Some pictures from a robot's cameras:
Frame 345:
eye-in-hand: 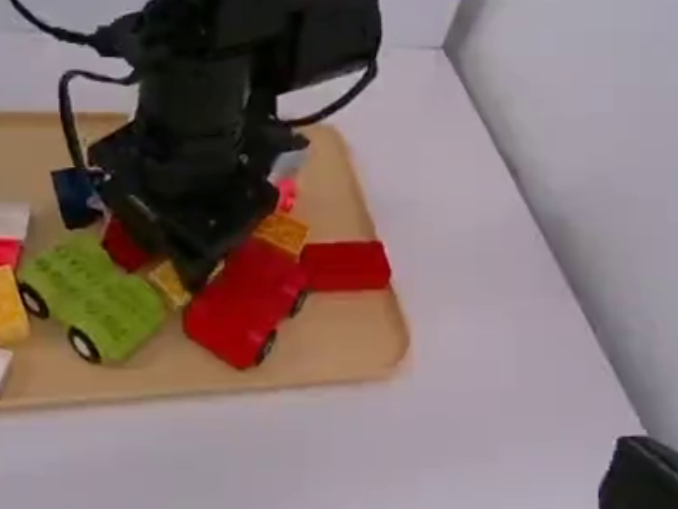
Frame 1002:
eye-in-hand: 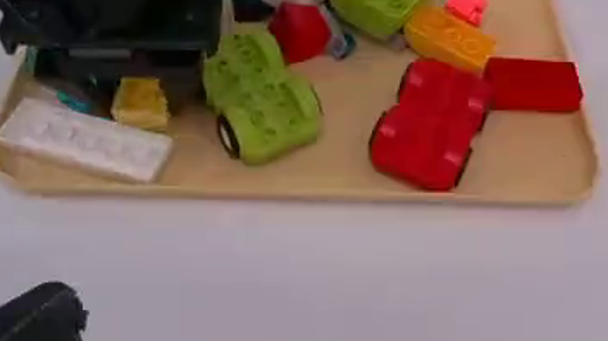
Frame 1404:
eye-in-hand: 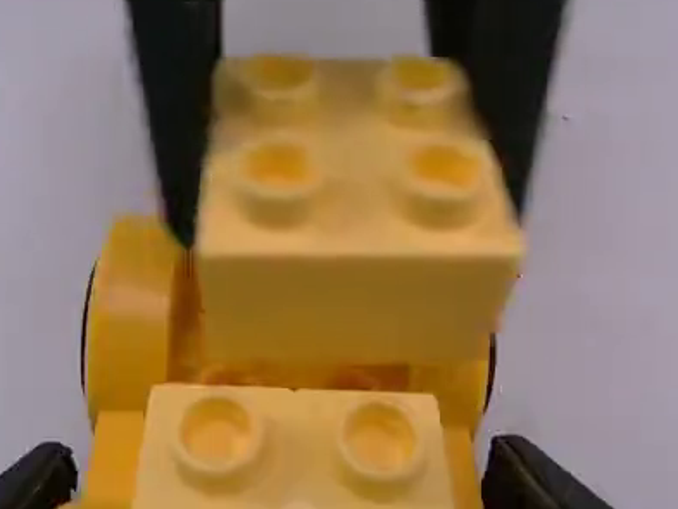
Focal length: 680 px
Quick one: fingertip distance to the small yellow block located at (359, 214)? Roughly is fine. 43 millimetres
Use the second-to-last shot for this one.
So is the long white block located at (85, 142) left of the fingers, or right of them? Left
